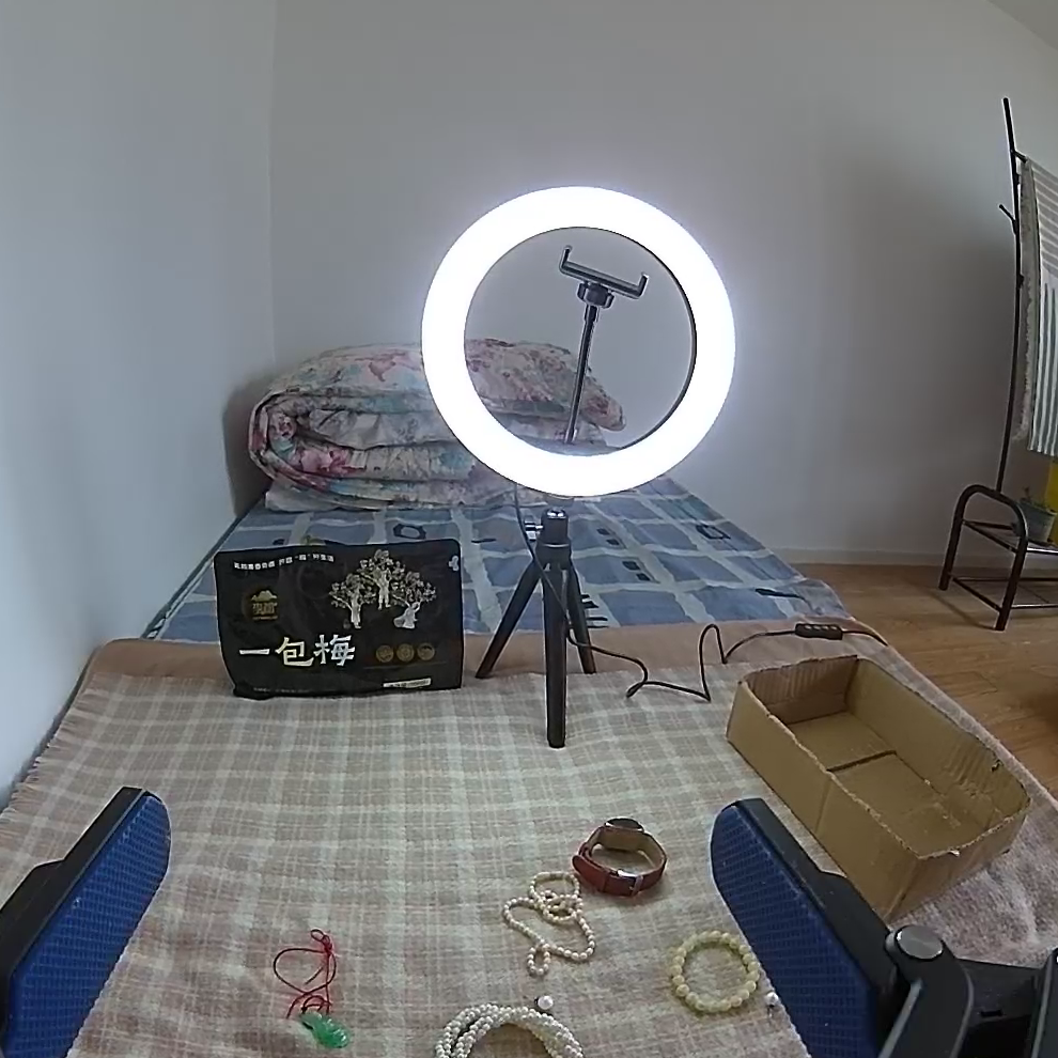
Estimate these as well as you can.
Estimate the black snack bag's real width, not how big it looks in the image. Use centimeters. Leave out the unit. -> 14.2
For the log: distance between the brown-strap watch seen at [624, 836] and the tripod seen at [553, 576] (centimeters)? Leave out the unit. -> 23.7
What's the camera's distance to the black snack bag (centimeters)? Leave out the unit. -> 61.3
